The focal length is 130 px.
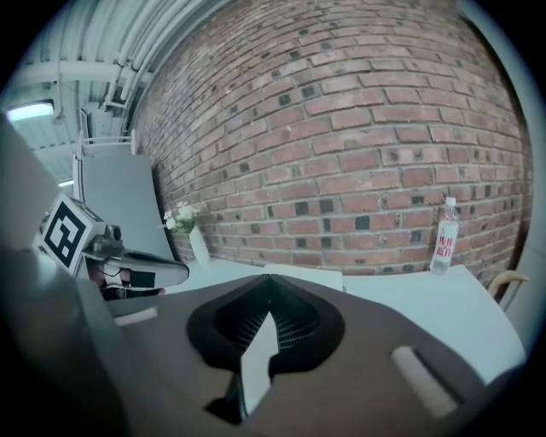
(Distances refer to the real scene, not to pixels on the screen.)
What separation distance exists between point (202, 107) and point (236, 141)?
30.9 cm

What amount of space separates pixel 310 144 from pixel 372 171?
0.189 meters

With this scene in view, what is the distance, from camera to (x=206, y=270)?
0.552 m

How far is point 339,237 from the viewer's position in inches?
14.43

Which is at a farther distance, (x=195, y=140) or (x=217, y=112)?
(x=195, y=140)

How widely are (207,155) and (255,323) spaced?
61.9 centimetres

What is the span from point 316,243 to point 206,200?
0.520 m

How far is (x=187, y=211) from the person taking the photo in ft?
1.695

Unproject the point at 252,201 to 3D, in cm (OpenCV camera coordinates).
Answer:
(-7.2, -4.5, 46.9)

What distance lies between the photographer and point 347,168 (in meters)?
0.313

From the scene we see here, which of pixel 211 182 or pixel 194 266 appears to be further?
pixel 194 266

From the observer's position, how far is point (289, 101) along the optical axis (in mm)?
322

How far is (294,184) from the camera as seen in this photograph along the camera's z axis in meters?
0.389

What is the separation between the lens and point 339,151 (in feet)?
1.018

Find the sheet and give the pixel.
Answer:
[306, 275]

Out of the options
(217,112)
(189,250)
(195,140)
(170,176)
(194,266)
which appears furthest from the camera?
(189,250)

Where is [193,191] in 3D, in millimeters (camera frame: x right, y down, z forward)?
(-422, -120, 619)

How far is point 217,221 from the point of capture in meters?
0.585
